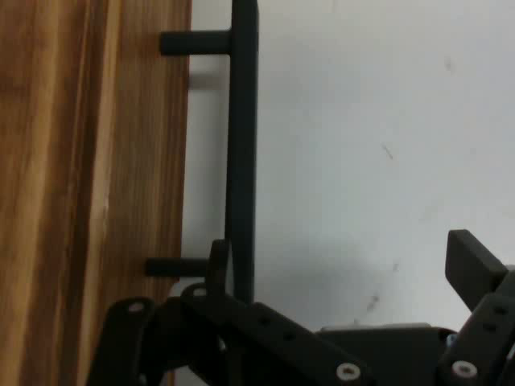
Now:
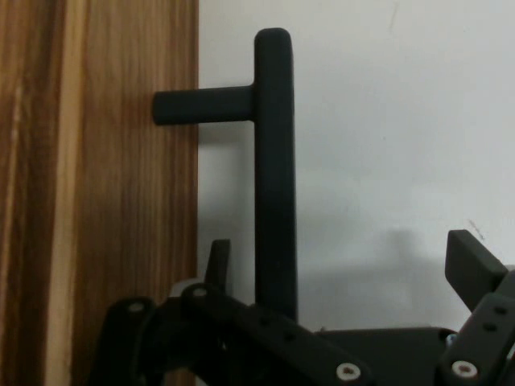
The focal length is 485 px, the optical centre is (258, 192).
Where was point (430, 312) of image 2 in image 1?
[350, 208]
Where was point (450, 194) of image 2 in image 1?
[369, 127]
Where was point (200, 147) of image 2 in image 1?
[190, 91]
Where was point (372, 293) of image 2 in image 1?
[311, 195]
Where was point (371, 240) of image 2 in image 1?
[312, 159]
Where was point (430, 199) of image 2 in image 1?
[356, 130]
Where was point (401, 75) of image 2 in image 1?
[339, 42]
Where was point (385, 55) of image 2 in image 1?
[329, 27]
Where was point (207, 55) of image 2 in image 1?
[197, 22]
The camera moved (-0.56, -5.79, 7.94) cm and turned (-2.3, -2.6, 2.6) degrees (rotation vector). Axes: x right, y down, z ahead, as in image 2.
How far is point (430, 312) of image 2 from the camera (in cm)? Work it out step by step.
In image 1: (350, 208)
Lens distortion: small
Corrected for the turn = (350, 208) rotated by (2.3, 2.6, -2.6) degrees = (373, 184)
Parallax in y = 184 - 312 = -128 px
Pixels from centre = 184 - 192 = -8 px
Depth = (focal length × move down - pixels from centre × move ahead) / parallax = (485 × (-5.79) - (-8) × 7.94) / (-128) = (-2808.15 - (-63.52)) / (-128) = -2744.63 / (-128) = 21.4 cm
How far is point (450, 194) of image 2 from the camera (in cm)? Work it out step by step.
In image 1: (369, 127)
Lens distortion: small
Corrected for the turn = (369, 127) rotated by (2.3, 2.6, -2.6) degrees = (390, 101)
Parallax in y = 101 - 194 = -93 px
Pixels from centre = 101 - 192 = -91 px
Depth = (focal length × move down - pixels from centre × move ahead) / parallax = (485 × (-5.79) - (-91) × 7.94) / (-93) = (-2808.15 - (-722.54)) / (-93) = -2085.61 / (-93) = 22.4 cm
